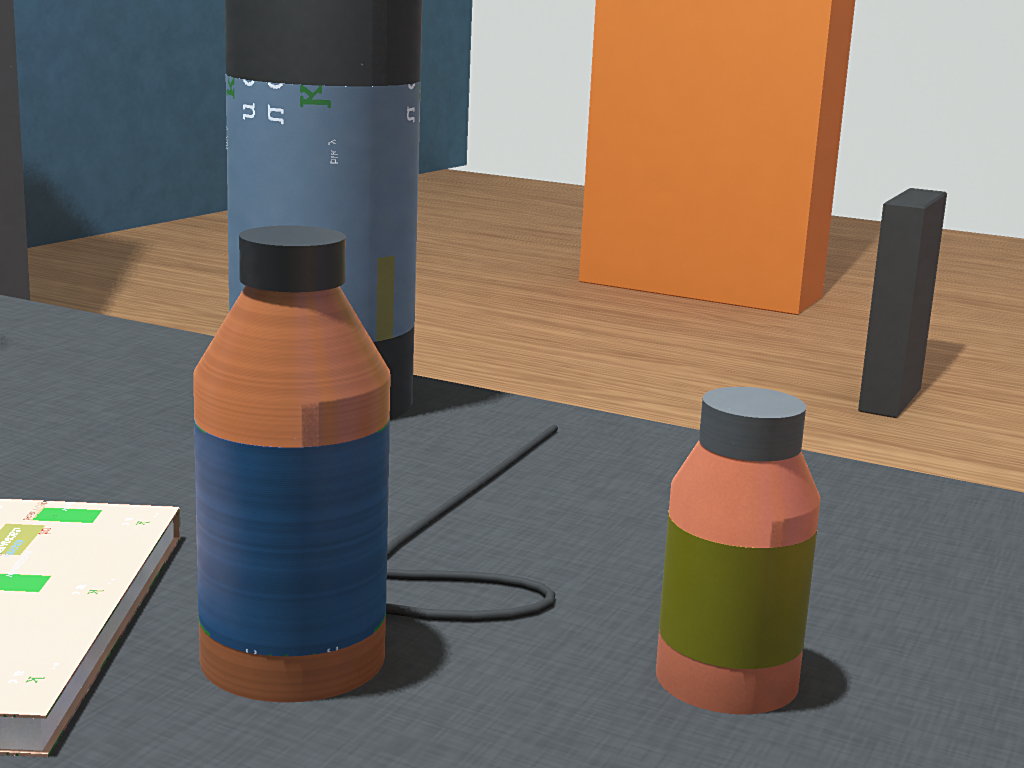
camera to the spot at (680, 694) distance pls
1.4 feet
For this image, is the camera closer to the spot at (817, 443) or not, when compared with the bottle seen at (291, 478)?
no
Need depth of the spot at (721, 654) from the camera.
1.3 feet
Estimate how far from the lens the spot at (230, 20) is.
2.0 feet
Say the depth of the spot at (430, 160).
18.1 feet
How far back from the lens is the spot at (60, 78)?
12.6 feet
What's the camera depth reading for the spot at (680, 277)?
11.9 feet
